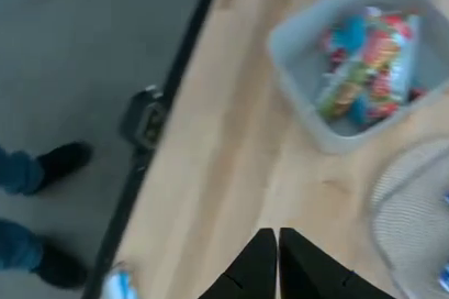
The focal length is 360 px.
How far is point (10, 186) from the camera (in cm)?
119.1
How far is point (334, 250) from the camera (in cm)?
38.6
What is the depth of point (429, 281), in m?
0.36
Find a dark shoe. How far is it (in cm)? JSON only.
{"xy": [65, 161], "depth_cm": 129.8}
